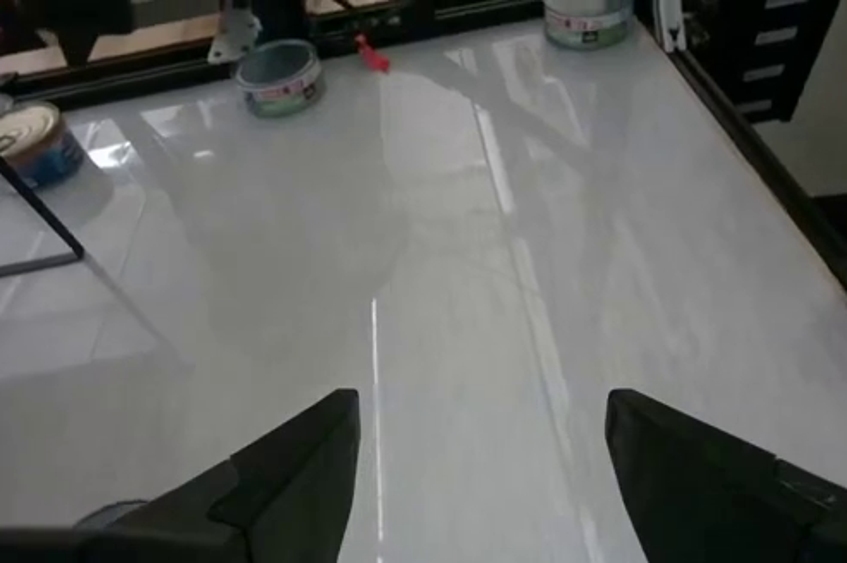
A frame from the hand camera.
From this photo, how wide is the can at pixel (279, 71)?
about 7.7 cm
